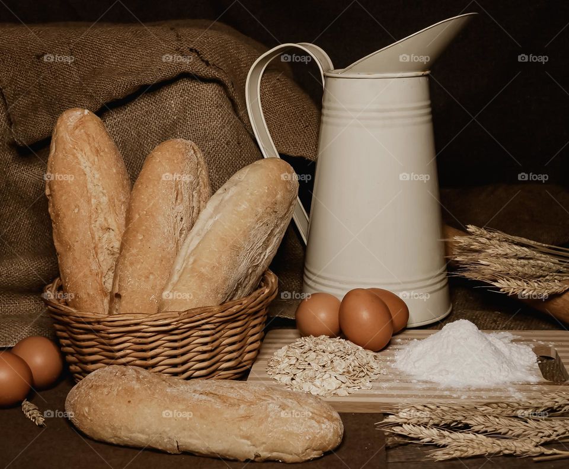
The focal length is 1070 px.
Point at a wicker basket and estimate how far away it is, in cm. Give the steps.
Position in the image: (165, 336)
Endpoints: (58, 338), (262, 332)
Apparent span = sqrt((262 - 58)^2 + (338 - 332)^2) = 204 px
Actual span ≈ 17.3 cm
Depth = focal length * actual span / apparent span = 1070 * 17.3 / 204 = 90.7 cm
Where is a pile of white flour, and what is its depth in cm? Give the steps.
Position in the image: (469, 358)
Endpoints: (395, 354), (536, 361)
Apparent span = sqrt((536 - 395)^2 + (361 - 354)^2) = 141 px
Actual span ≈ 12.4 cm
Depth = focal length * actual span / apparent span = 1070 * 12.4 / 141 = 94.1 cm
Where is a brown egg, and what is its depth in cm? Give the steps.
Position in the image: (365, 319)
Endpoints: (349, 290), (382, 348)
Apparent span = sqrt((382 - 349)^2 + (348 - 290)^2) = 67 px
Actual span ≈ 6.0 cm
Depth = focal length * actual span / apparent span = 1070 * 6.0 / 67 = 95.8 cm
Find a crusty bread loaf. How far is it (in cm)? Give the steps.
Position in the image: (203, 415)
Endpoints: (67, 401), (342, 431)
Apparent span = sqrt((342 - 67)^2 + (431 - 401)^2) = 277 px
Actual span ≈ 21.7 cm
Depth = focal length * actual span / apparent span = 1070 * 21.7 / 277 = 83.8 cm
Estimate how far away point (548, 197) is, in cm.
119.8
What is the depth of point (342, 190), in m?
1.03
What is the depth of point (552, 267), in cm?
101.7
